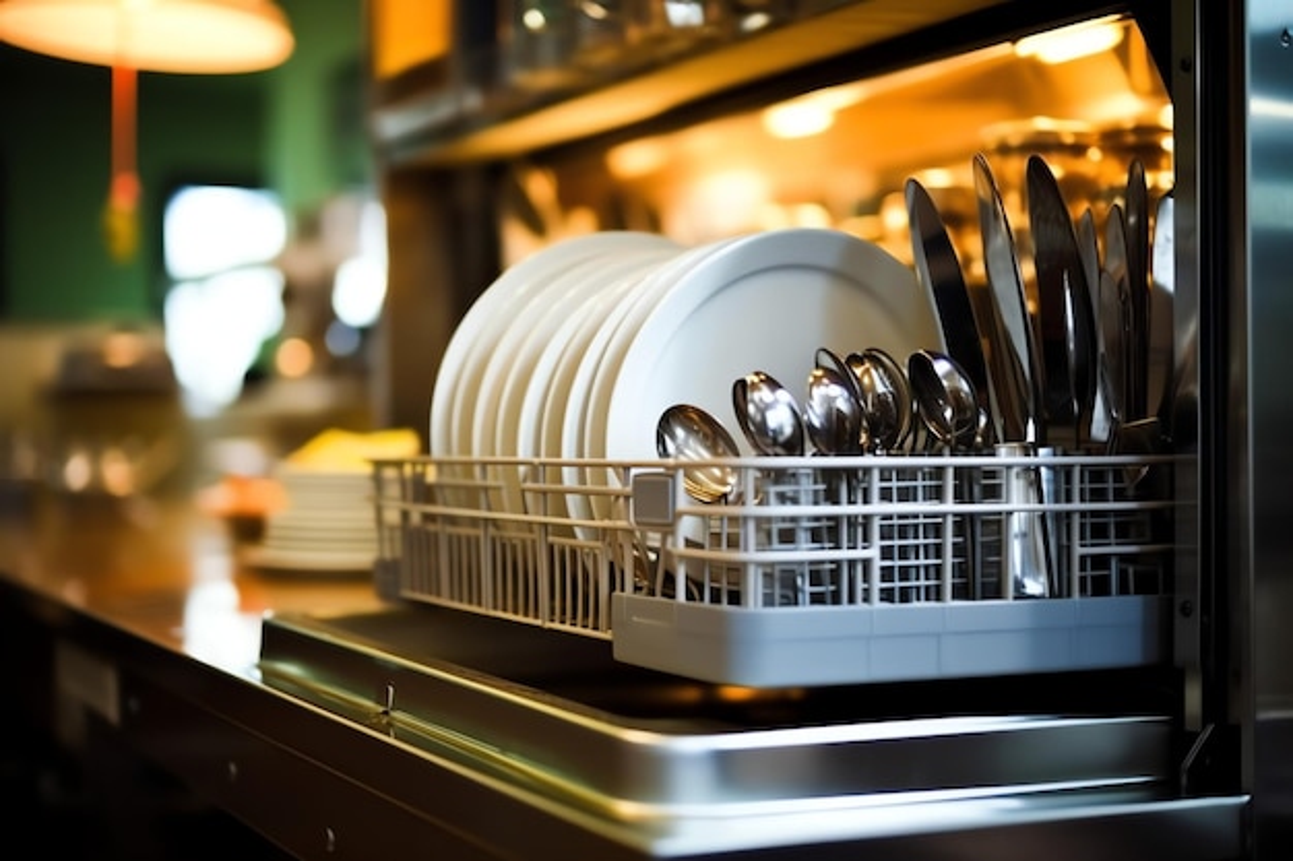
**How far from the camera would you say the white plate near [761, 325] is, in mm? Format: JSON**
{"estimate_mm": 1588}

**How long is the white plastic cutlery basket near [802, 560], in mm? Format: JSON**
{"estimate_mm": 436}

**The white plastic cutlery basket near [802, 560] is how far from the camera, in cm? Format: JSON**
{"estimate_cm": 126.7}

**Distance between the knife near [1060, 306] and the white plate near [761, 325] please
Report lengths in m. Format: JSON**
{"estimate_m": 0.207}

